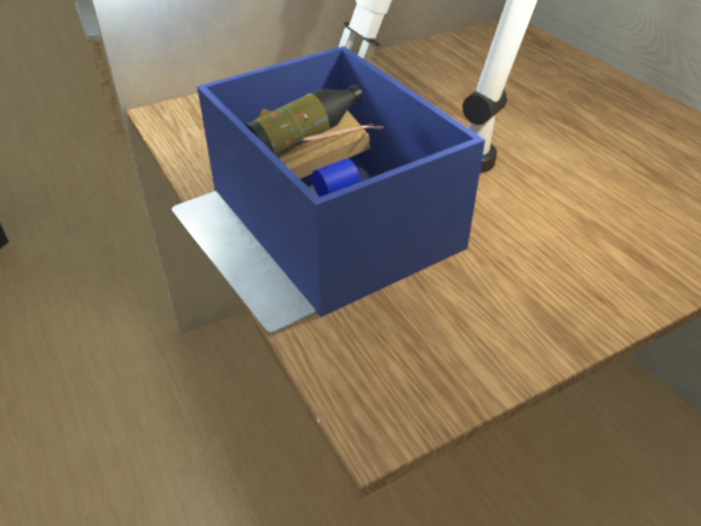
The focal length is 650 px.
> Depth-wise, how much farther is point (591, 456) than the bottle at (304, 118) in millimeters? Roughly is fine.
Approximately 644 millimetres.
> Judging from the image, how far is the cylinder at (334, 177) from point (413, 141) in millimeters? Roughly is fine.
Just about 189 millimetres.
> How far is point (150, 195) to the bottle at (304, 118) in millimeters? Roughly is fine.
approx 746 millimetres
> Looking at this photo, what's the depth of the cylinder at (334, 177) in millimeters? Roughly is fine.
1025 millimetres or so.
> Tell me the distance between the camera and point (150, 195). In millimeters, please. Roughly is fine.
Estimated at 1656 millimetres.
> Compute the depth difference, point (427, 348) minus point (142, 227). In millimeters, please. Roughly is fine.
My estimate is -1428 millimetres.
